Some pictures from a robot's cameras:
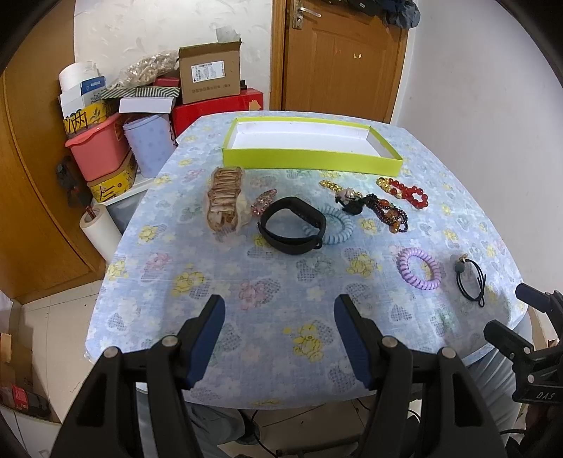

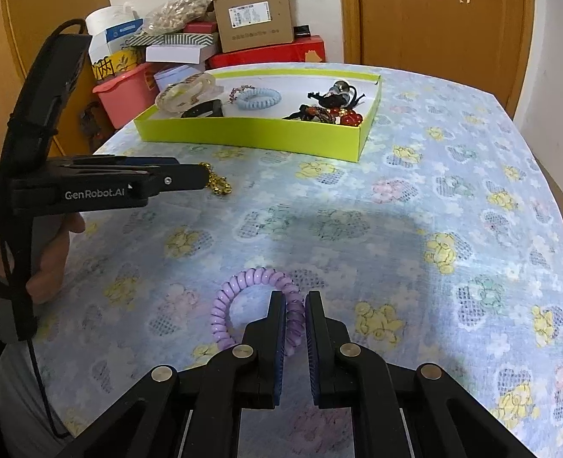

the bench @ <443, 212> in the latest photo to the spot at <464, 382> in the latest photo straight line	11 centimetres
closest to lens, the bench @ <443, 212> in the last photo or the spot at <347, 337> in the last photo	the spot at <347, 337> in the last photo
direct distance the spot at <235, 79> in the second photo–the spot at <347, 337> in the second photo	38 centimetres
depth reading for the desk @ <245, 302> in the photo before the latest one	17 centimetres
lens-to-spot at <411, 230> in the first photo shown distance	23 centimetres
